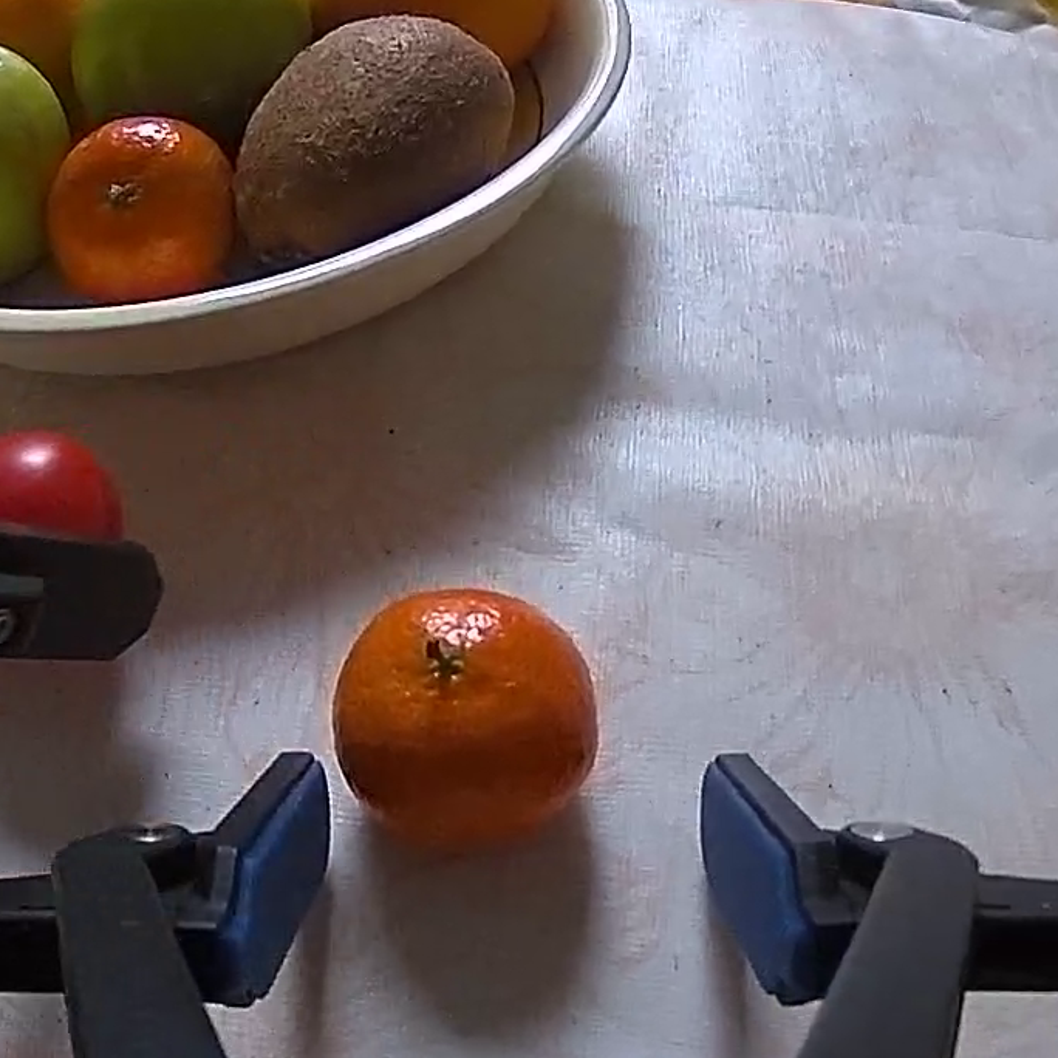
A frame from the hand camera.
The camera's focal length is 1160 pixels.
Query: Can I get the width of the loose round orange tangerine? (Unit: cm)
Result: 3.6 cm
Query: Camera-to-loose round orange tangerine range? (Unit: cm)
Result: 14.8 cm
